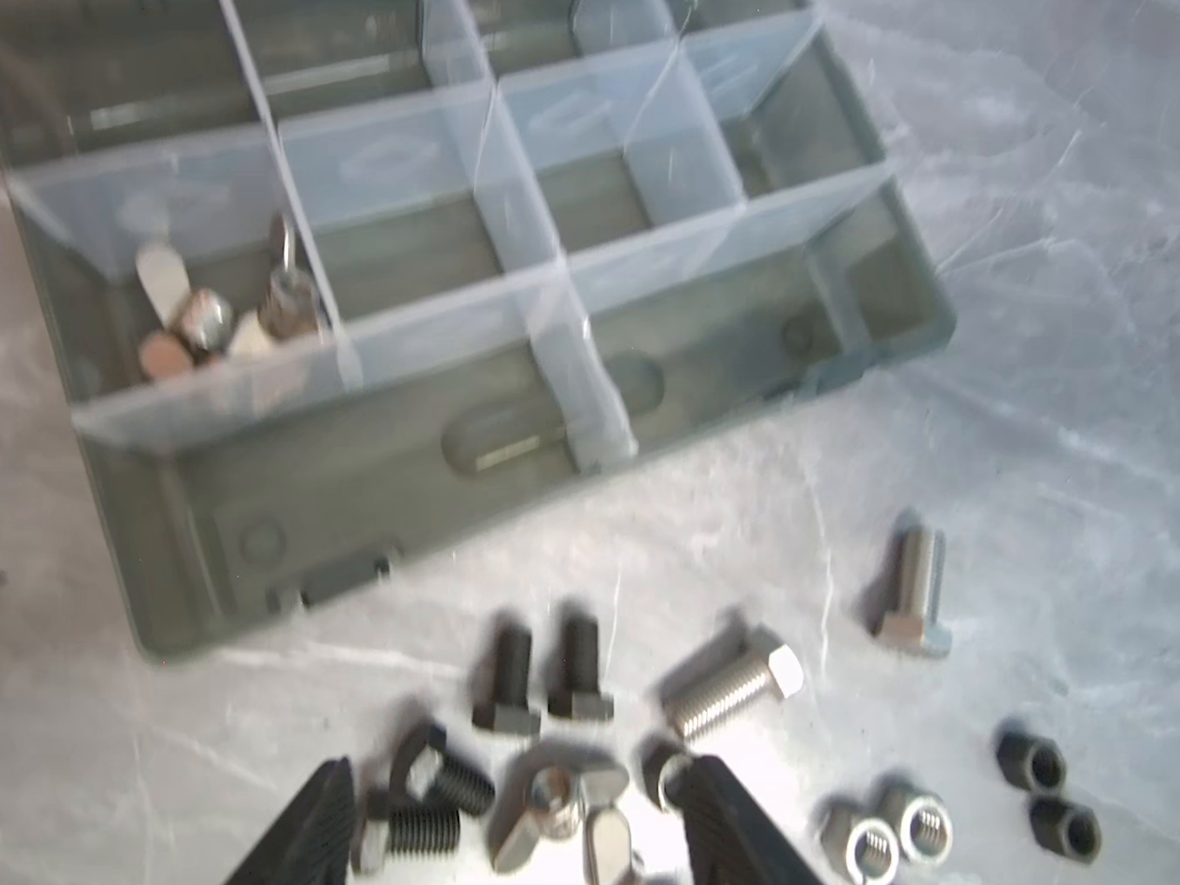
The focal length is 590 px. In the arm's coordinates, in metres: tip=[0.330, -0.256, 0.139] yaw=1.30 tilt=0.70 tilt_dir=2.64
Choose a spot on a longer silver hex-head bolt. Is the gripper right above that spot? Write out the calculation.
Longer silver hex-head bolt: at (766, 669)
Going straight down, the gripper lands at: (450, 684)
Error right in the image ≈ 0.115 m
Error up in the image ≈ 0.004 m
Image right, in the arm's axes = (cos(yaw), sin(yaw)) = (cos(1.30), sin(1.30)) = (0.267, 0.964)
Image up, in the arm's axes = (-sin(yaw), cos(yaw)) = (-0.964, 0.267)
Move = error right × image right + error up × image up = 0.115 × (0.267, 0.964) + 0.004 × (-0.964, 0.267) = (0.027, 0.112) m
Goal = tip + move = (0.330, -0.256) + (0.027, 0.112) = (0.357, -0.144) m
Distance to move = √(0.027² + 0.112²) = 0.115 m
Lined up (within 0.02 m)? 0.115 ≥ 0.02, so no
